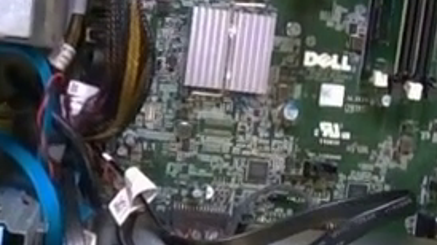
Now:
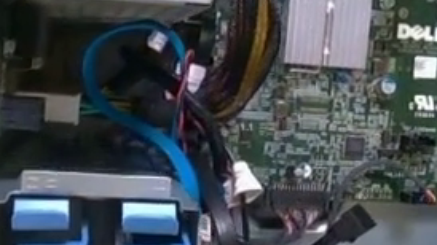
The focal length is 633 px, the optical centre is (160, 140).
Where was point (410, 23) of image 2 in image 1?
[317, 50]
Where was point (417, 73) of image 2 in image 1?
[323, 101]
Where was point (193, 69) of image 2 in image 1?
[84, 89]
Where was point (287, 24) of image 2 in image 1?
[188, 48]
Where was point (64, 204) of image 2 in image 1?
out of view
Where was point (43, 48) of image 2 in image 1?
out of view
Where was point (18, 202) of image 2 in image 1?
out of view
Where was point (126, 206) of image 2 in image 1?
out of view
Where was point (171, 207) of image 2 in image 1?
out of view
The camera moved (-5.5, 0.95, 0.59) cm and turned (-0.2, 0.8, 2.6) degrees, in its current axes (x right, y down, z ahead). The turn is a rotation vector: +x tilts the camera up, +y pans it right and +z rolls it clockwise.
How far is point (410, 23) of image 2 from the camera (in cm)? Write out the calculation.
In image 1: (317, 50)
Lens distortion: small
With the camera's turn undone = (317, 50) rotated by (0.2, -0.8, -2.6) degrees = (303, 41)
Parallax in x = 303 - 410 = -107 px
Pixels from centre = 303 - 160 = 143 px
Depth = (focal length * move right - pixels from centre * move ahead) / parallax = (633 * (-5.5) - 143 * 0.59) / (-107) = (-3481.5 - 84.37) / (-107) = -3565.87 / (-107) = 33.3 cm
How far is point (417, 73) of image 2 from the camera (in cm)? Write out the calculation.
In image 1: (323, 101)
Lens distortion: small
With the camera's turn undone = (323, 101) rotated by (0.2, -0.8, -2.6) degrees = (312, 92)
Parallax in x = 312 - 417 = -105 px
Pixels from centre = 312 - 160 = 152 px
Depth = (focal length * move right - pixels from centre * move ahead) / parallax = (633 * (-5.5) - 152 * 0.59) / (-105) = (-3481.5 - 89.68) / (-105) = -3571.18 / (-105) = 34.0 cm
